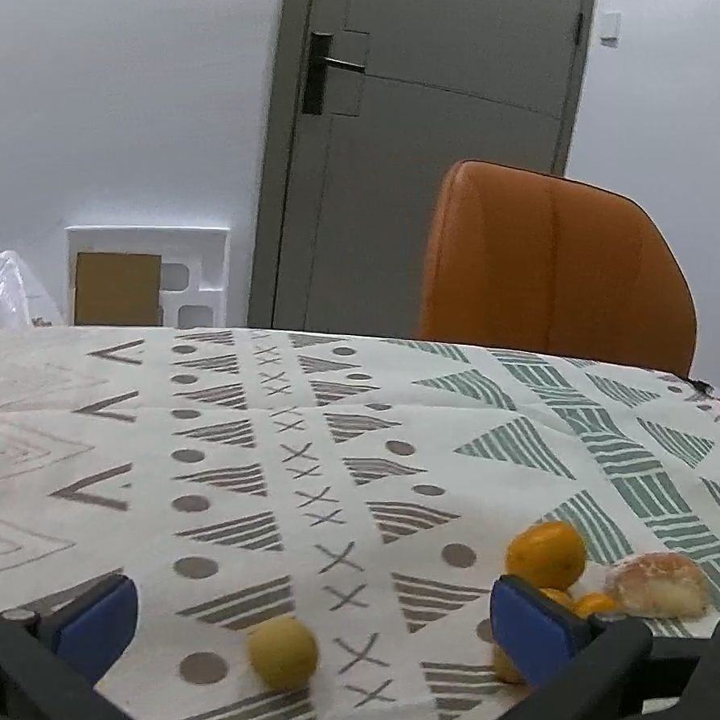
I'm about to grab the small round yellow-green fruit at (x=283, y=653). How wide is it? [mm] Around 26 millimetres across.
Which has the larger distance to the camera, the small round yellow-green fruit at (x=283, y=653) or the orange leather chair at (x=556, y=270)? Farther: the orange leather chair
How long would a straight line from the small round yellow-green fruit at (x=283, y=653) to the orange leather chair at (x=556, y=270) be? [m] Approximately 0.74 metres.
